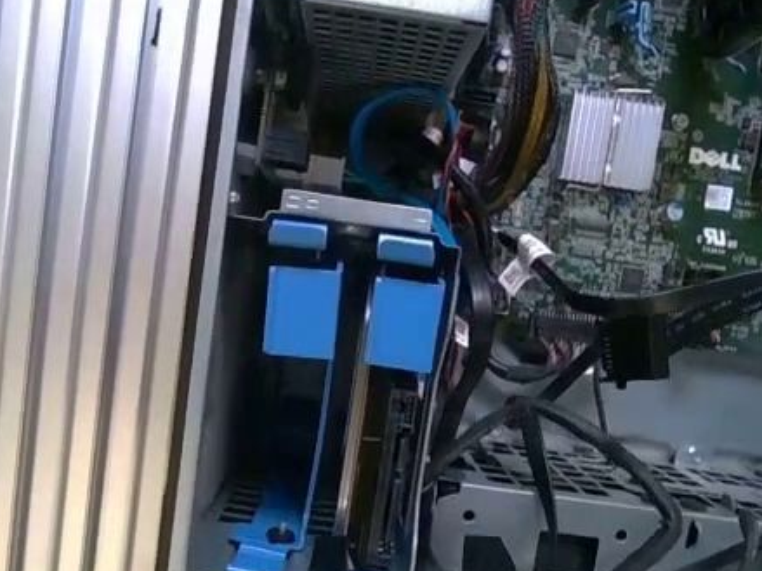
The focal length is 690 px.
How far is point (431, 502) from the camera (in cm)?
26.6
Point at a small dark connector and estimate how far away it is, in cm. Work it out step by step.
Position in the image: (636, 341)
Endpoints: (603, 353), (669, 349)
Span in pixels = √((669 − 603)² + (353 − 349)²) = 66 px
True span ≈ 1.3 cm
Depth = focal length × true span / span in pixels = 690 × 1.3 / 66 = 13.6 cm
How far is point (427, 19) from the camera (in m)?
0.186
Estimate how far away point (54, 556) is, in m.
0.365
